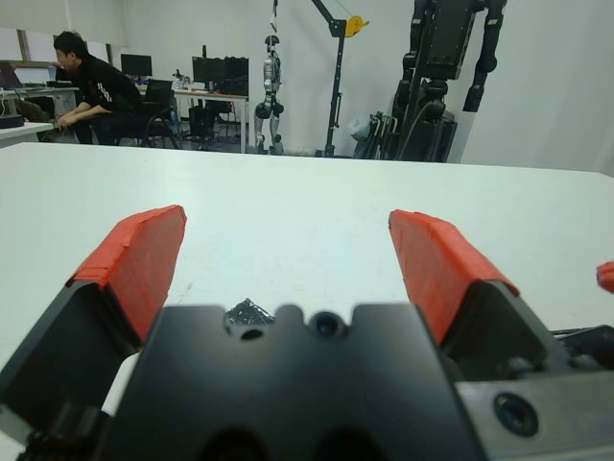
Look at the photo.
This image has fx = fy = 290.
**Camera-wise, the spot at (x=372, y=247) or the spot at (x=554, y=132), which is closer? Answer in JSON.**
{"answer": "spot at (x=372, y=247)"}

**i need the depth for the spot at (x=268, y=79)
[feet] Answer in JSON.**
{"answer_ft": 7.5}

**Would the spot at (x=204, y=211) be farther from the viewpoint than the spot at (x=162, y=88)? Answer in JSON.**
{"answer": false}

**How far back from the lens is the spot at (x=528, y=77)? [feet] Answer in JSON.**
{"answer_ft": 6.7}

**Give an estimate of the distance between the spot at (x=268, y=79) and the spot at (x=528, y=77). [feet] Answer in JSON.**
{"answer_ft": 6.3}

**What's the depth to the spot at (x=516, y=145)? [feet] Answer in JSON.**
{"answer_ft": 7.3}

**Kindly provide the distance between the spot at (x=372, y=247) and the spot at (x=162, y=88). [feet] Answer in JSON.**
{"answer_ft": 9.5}

